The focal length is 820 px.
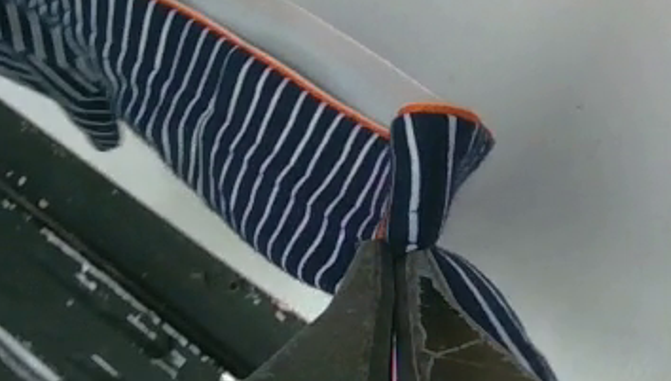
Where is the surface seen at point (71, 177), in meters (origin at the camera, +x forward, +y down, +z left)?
(0.506, -0.008, 0.157)

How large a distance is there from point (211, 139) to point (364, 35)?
27.1cm

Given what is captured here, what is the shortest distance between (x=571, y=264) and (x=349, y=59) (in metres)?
0.265

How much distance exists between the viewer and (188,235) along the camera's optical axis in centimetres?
47.4

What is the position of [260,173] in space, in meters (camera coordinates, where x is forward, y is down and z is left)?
(0.194, -0.004, 0.017)

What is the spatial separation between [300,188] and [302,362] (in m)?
0.099

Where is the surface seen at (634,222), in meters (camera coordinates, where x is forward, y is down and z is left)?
(0.398, 0.016, -0.149)

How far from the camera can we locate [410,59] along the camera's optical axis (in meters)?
0.449

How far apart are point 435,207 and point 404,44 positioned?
322mm

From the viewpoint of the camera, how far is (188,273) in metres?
0.470

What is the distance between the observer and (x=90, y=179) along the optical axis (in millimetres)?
502

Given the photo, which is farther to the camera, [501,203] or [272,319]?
[272,319]

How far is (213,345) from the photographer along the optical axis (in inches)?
18.05

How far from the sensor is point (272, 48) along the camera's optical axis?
0.602ft

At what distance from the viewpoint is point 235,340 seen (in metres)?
0.456

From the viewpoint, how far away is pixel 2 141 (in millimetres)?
526

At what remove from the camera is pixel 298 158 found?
18.4 centimetres

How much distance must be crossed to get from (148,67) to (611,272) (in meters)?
0.273

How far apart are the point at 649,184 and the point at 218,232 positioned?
0.767 feet
